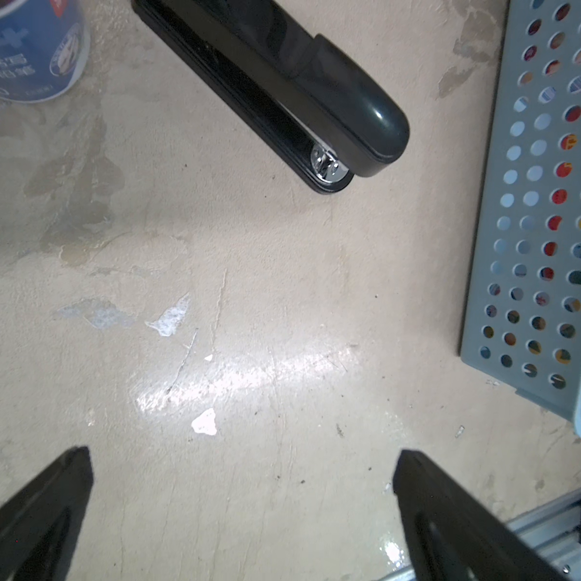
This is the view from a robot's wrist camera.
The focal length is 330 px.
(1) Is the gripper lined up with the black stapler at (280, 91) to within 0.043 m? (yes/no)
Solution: No.
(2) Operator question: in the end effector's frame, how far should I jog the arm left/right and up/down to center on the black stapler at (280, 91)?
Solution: Right: 0.016 m, then up: 0.094 m.
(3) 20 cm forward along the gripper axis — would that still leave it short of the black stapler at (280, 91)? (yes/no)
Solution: No.
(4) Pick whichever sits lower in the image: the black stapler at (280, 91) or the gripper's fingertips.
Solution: The gripper's fingertips.
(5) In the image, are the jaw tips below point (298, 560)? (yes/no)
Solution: No.
